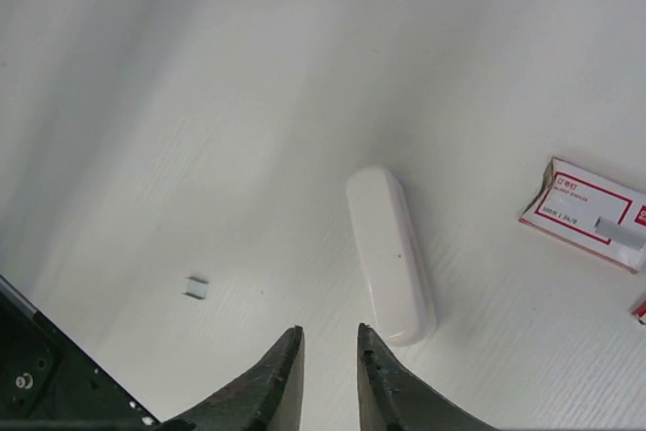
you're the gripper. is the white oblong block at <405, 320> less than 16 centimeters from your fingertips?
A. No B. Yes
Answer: B
